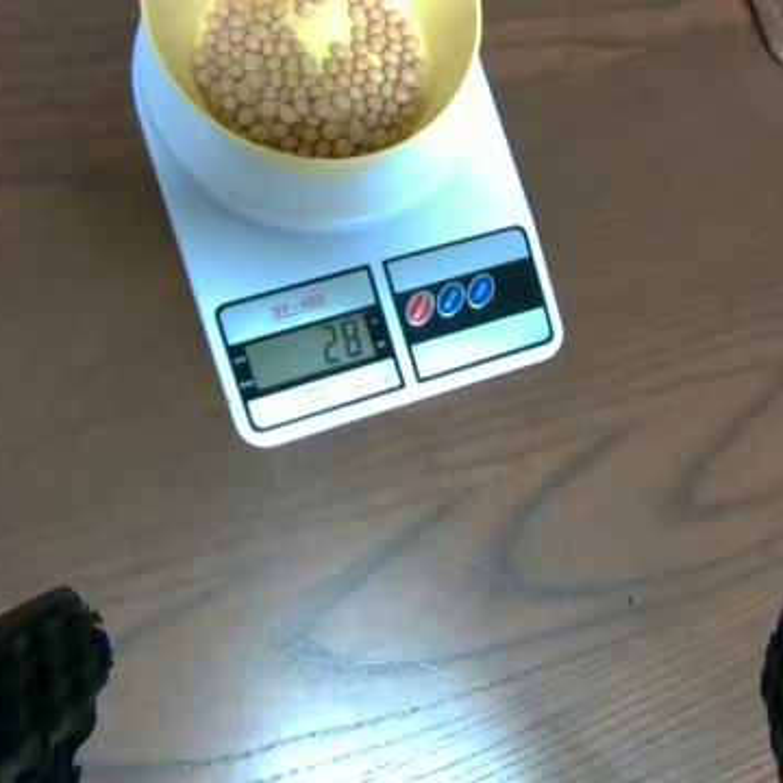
Could you estimate how far the display is from the fingertips of the gripper? No need to be exact.
Answer:
~220 millimetres.
In the gripper's frame, what is the left/right and up/down move toward the yellow bowl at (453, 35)? No need to be exact.
Answer:
Right 4 millimetres and up 76 millimetres.
Please report the left/right offset of the white scale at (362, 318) from the gripper. No need to be exact.
Answer:
Left 34 millimetres.
How far back from the lens is the white scale? No need to be exact.
Answer:
~306 millimetres.
How much more must the gripper move forward for its fingers to be level with the yellow bowl? No need to be exact.
Answer:
~240 millimetres.
